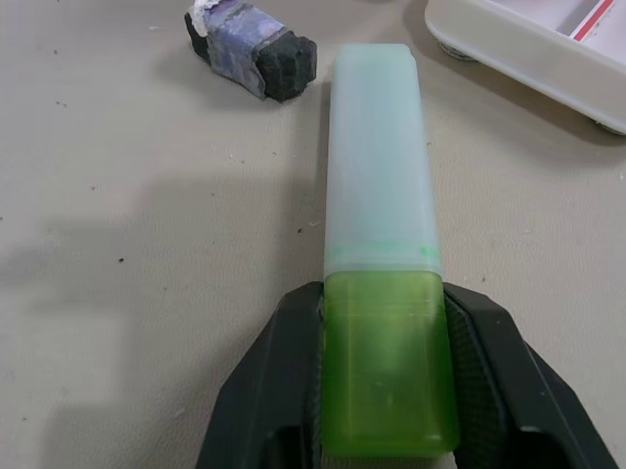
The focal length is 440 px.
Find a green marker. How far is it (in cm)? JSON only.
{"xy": [389, 405], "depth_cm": 7.9}
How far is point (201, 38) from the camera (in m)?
0.133
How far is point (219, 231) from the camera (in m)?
0.113
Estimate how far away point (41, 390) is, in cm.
9.3
